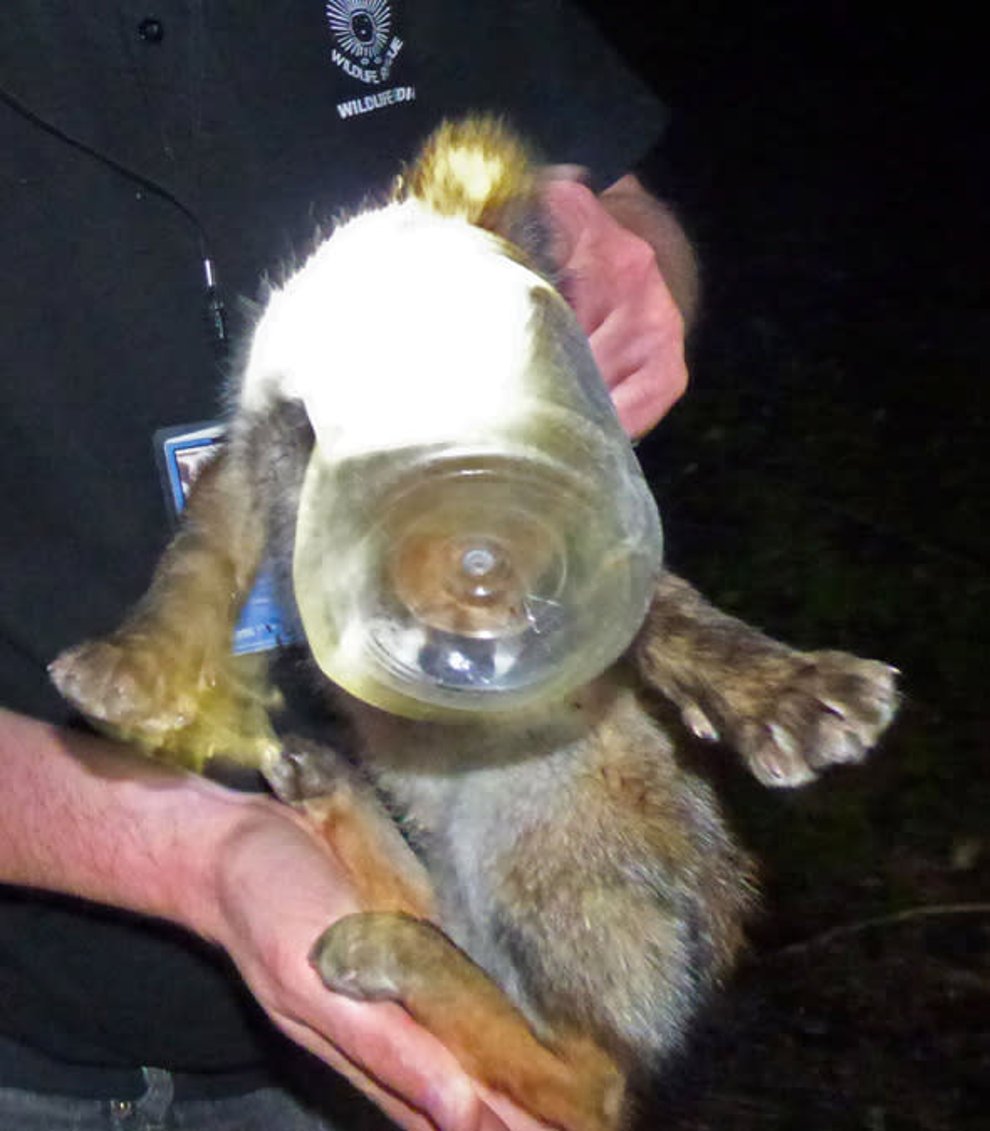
Need depth of the id badge at 177,487 from the camera. Reply in plain English.
Answer: 81.3 cm, roughly.
Whats the length of the id badge at 177,487
Reply in plain English.
Answer: My estimate is 9.2 cm.
How much is the distance from the young fox cub at 514,807 to the id badge at 177,487? Reply in plain English.
Answer: Straight line: 18.3 cm.
